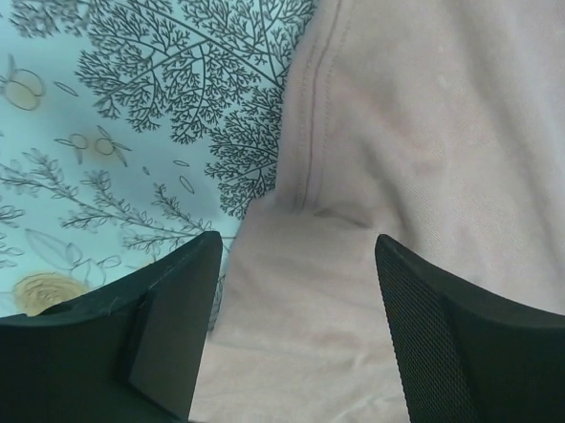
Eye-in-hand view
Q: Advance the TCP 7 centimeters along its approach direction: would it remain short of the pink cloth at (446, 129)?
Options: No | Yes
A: No
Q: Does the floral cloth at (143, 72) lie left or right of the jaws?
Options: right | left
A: left
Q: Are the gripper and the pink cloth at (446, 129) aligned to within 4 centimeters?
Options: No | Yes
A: No
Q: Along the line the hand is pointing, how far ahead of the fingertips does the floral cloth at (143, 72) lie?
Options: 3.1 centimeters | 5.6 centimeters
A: 3.1 centimeters
